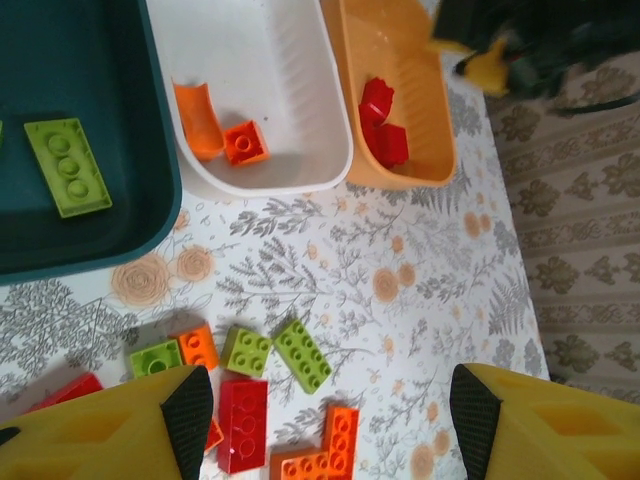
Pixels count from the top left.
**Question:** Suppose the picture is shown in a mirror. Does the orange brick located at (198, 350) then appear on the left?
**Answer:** no

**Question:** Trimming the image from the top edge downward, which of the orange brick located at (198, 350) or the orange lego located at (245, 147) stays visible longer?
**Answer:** the orange brick

